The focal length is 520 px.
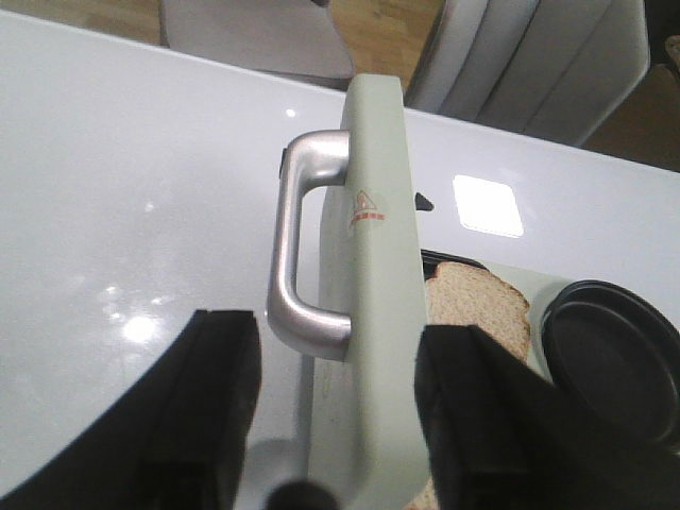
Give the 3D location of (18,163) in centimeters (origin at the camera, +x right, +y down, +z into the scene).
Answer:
(-30.0, -6.4, 48.9)

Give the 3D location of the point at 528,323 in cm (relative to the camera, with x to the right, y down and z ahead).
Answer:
(16.8, 8.2, 46.9)

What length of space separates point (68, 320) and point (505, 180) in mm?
556

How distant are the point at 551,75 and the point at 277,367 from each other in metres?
1.04

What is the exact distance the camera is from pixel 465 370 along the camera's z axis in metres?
0.10

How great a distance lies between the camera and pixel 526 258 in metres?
0.64

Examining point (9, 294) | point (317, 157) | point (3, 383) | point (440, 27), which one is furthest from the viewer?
point (440, 27)

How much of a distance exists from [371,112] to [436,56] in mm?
861

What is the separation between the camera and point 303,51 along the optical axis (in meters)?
1.29

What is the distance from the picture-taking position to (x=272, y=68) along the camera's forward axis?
1204mm

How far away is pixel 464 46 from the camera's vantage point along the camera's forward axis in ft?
3.73

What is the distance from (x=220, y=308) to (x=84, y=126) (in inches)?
9.74

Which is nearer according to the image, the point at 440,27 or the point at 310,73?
the point at 440,27

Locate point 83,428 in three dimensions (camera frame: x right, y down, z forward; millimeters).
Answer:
(-183, 141, 374)

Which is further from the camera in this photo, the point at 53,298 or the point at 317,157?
the point at 53,298

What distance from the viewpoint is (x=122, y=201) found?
500mm

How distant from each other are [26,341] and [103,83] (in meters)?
0.31

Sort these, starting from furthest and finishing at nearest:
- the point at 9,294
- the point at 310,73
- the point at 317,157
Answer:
the point at 310,73
the point at 9,294
the point at 317,157

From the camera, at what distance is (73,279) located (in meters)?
0.44

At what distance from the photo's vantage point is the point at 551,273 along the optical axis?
635 millimetres

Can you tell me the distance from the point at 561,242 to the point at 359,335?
53.6cm

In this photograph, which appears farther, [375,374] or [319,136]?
[319,136]

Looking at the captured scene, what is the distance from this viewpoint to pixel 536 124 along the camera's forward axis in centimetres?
127.0
